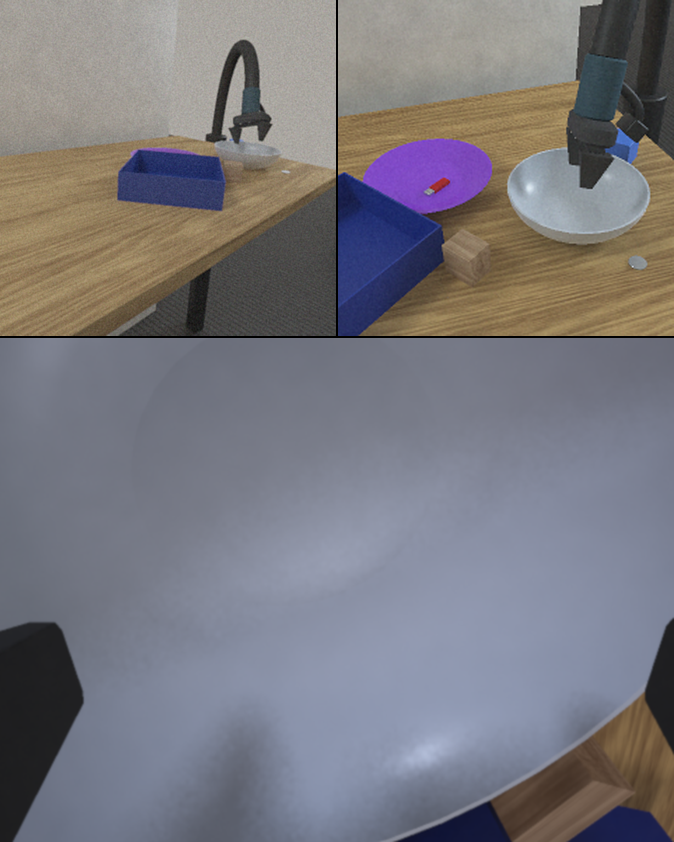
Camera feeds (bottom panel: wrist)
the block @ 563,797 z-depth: 20 cm.
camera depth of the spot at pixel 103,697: 14 cm.
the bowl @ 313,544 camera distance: 14 cm.
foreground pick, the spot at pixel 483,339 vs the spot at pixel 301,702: The spot at pixel 483,339.
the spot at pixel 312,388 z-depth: 12 cm.
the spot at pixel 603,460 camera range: 13 cm.
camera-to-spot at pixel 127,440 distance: 11 cm.
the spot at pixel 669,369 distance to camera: 11 cm.
